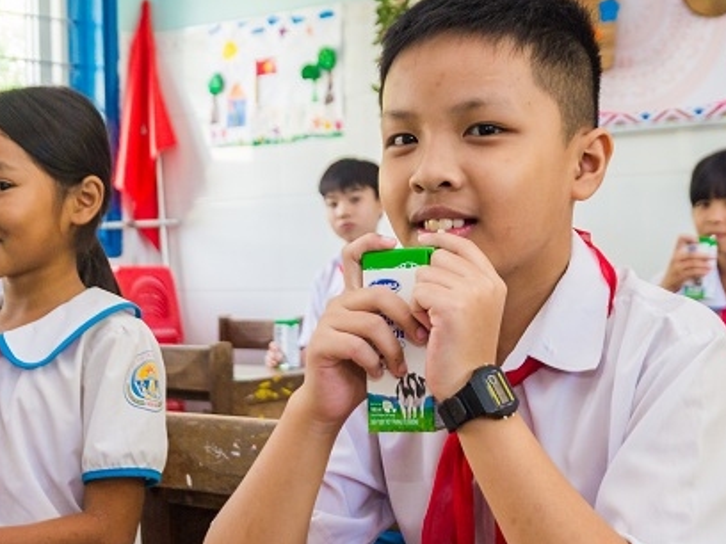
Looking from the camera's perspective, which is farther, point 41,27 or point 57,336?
point 41,27

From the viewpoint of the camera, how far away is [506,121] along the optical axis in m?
1.10

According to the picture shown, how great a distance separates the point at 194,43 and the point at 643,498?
4630 millimetres

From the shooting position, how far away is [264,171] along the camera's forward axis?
5.10 meters

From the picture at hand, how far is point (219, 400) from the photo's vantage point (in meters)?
2.73

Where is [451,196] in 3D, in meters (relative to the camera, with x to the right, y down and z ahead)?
(0.07, -0.06, 1.08)

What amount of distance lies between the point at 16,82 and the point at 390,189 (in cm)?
447

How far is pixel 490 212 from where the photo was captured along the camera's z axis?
1.08 metres

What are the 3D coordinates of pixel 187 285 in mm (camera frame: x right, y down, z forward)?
(-717, 51, 5425)

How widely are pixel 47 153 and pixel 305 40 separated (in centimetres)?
325

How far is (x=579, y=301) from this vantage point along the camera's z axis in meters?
1.12

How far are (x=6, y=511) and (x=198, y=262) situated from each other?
3.74 meters

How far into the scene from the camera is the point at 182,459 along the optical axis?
5.85 feet

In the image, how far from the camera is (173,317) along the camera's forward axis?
17.1 feet

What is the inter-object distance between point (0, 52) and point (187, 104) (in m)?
0.76

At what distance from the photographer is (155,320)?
202 inches

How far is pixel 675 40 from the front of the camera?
3913mm

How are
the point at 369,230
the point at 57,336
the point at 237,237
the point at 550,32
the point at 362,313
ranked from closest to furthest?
the point at 362,313, the point at 550,32, the point at 57,336, the point at 369,230, the point at 237,237

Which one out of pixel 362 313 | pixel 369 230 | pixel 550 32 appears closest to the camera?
pixel 362 313

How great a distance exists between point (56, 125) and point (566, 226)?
2.86 feet

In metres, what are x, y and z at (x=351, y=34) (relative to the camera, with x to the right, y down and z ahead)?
(-0.04, -0.88, 4.77)

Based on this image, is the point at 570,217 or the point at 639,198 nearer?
the point at 570,217
